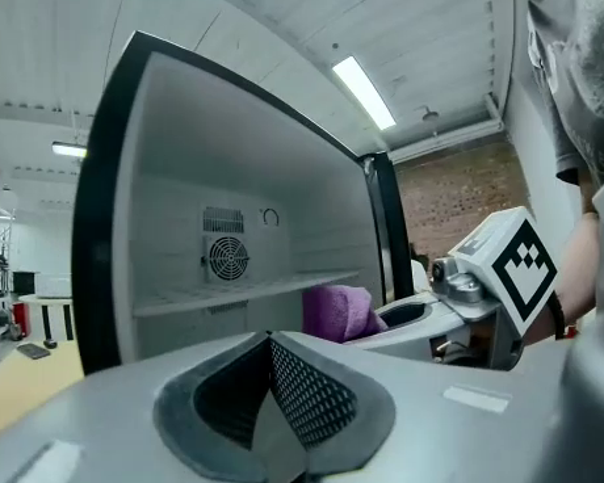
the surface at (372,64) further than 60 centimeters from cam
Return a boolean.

True

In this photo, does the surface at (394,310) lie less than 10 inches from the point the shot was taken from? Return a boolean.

True

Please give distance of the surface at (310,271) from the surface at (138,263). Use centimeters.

33.4 centimeters

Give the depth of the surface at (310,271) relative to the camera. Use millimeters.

442 millimeters

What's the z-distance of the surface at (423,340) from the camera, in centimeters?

12.4 centimeters

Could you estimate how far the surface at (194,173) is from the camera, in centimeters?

28.6 centimeters

